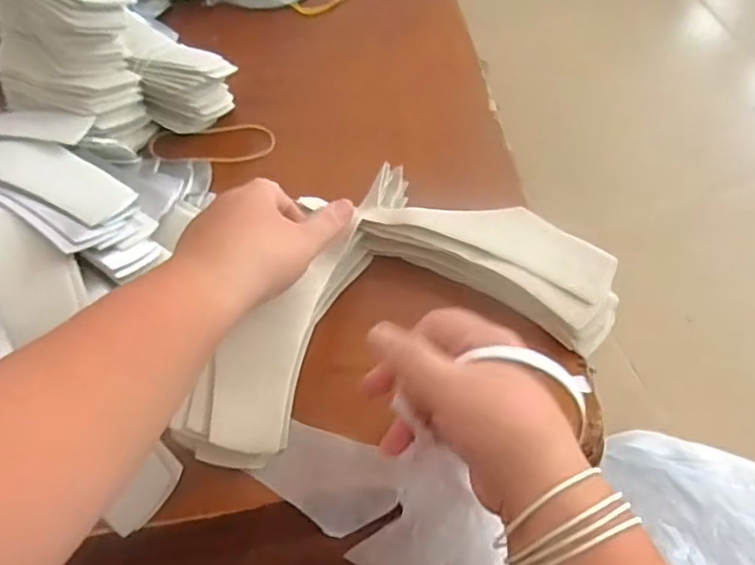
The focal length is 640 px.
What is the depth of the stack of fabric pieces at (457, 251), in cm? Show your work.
Edges: (175, 418), (616, 271)
True size ≈ 31.6 cm
Size in the image = √((616 - 175)² + (418 - 271)²) = 465 px
Depth = focal length · true size / size in the image = 640 · 31.6 / 465 = 43.5 cm
